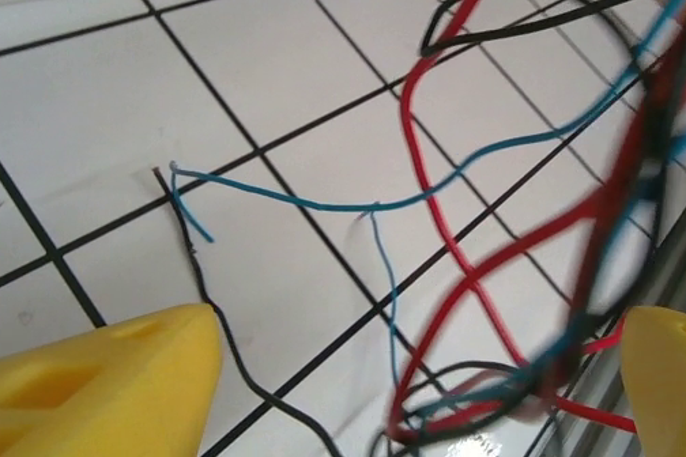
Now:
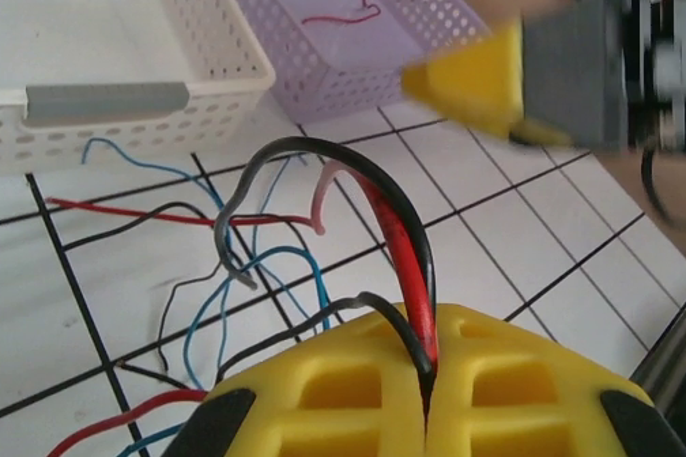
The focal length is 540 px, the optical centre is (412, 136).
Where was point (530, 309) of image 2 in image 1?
[568, 148]
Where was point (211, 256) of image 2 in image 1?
[171, 116]
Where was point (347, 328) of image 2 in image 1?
on the gripper
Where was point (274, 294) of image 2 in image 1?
[262, 152]
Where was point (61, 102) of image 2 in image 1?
out of view
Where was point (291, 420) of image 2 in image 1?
on the gripper
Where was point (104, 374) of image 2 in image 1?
[51, 265]
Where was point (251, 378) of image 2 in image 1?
on the gripper
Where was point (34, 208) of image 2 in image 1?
out of view
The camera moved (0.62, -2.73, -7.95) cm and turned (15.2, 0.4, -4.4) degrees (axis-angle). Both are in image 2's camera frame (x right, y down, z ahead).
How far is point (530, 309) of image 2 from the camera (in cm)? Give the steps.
Same point in image 1: (568, 148)
Lens distortion: small
Without the rotation = (568, 148) rotated by (-15.2, -0.4, 4.4) degrees = (564, 308)
Shift in x = 564 - 530 = 34 px
Pixels from centre = 564 - 412 = 152 px
Depth = (focal length × move right - pixels from centre × move ahead) / shift = (540 × 0.62 - 152 × (-7.95)) / 34 = (334.8 - (-1208.4)) / 34 = 1543.2 / 34 = 45.4 cm
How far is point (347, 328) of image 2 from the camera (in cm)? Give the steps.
Same point in image 1: it moves with the camera, so can't triangulate
Depth ≈ 8.1 cm
